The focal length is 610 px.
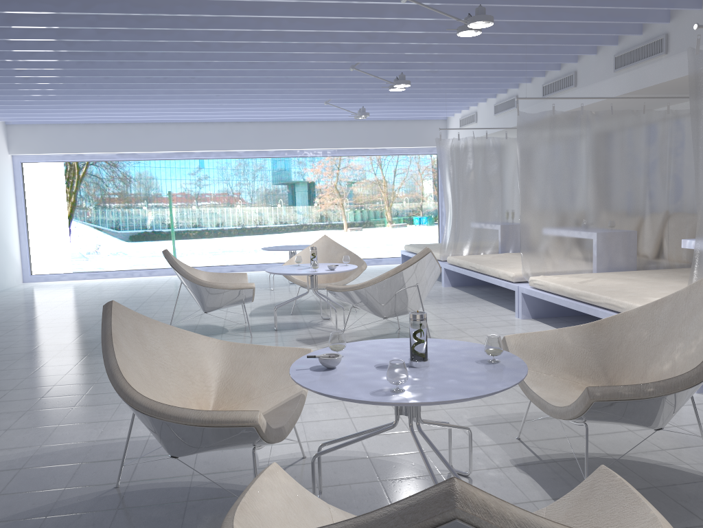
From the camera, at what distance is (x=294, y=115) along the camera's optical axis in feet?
31.5

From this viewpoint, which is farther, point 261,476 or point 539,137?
point 539,137

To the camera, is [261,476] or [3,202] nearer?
[261,476]

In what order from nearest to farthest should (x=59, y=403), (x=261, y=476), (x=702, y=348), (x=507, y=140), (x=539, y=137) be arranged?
1. (x=261, y=476)
2. (x=702, y=348)
3. (x=59, y=403)
4. (x=539, y=137)
5. (x=507, y=140)

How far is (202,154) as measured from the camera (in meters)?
9.94

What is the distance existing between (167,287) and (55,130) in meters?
3.24

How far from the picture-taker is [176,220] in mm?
11552

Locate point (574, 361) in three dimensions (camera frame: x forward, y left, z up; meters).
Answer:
(2.75, -1.01, -0.44)

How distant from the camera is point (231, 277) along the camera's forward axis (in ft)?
18.9

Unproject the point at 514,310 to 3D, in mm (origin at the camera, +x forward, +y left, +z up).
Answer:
(5972, -1599, -455)

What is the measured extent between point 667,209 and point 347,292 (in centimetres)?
329

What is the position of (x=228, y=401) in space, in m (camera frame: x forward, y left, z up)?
(2.57, 0.52, -0.58)

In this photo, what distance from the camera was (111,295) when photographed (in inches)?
310

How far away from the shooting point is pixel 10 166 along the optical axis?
9.39 m

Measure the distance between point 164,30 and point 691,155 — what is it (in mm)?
4852

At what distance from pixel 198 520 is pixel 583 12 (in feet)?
14.9

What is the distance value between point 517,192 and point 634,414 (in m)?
5.99

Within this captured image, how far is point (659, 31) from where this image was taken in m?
5.02

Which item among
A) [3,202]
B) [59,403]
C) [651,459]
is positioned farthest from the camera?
[3,202]

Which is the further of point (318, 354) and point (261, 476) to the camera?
point (318, 354)

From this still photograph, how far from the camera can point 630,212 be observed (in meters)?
5.68

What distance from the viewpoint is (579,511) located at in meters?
1.38

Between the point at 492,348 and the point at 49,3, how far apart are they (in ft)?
12.6
